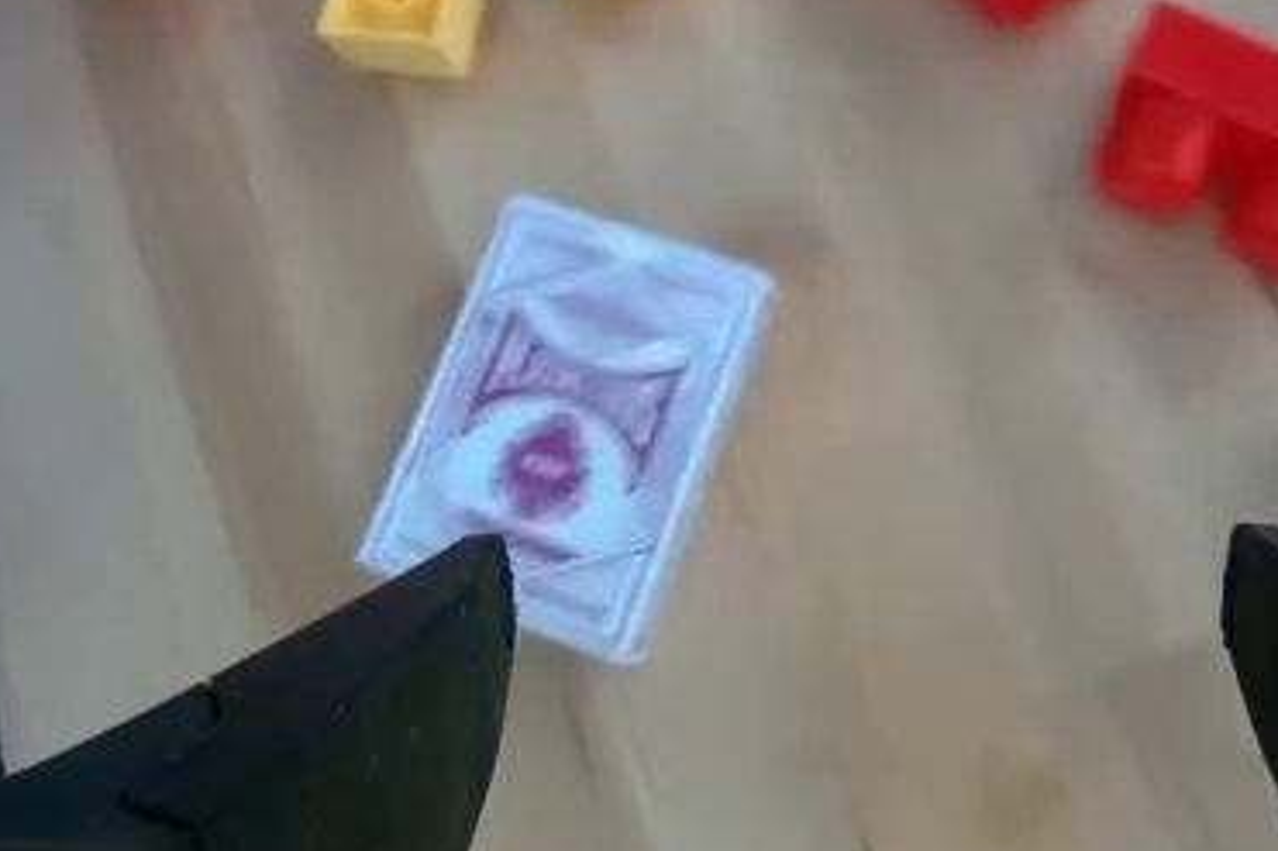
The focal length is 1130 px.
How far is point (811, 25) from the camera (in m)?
0.29
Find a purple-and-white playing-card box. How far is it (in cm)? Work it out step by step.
Pixel: (594, 373)
Endpoints: (436, 373), (707, 474)
Size in the image = √((707 - 436)² + (474 - 373)²) = 289 px
True size ≈ 6.7 cm
Depth = focal length × true size / size in the image = 1130 × 6.7 / 289 = 26.2 cm
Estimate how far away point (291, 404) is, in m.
0.28
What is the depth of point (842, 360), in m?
0.27
